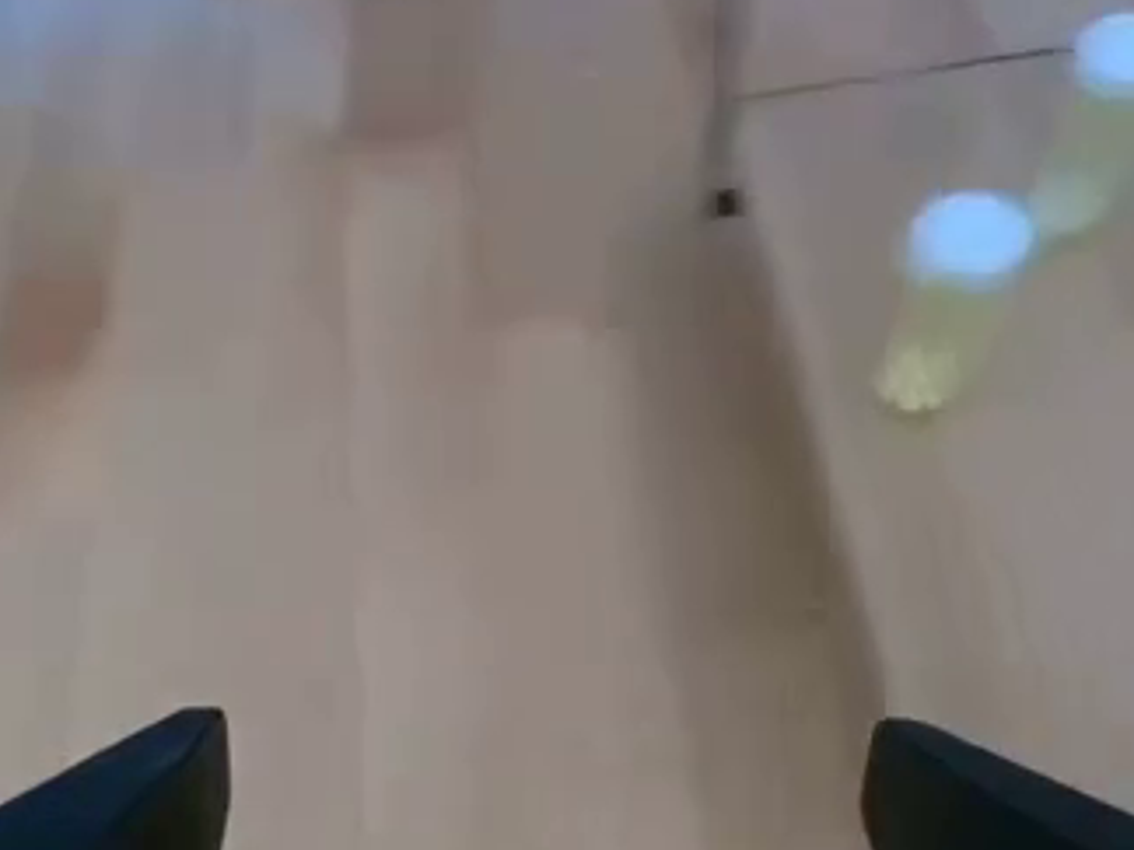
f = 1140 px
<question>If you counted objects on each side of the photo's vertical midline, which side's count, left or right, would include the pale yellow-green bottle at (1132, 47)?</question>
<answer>right</answer>
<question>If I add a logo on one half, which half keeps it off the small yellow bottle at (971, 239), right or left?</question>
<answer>left</answer>
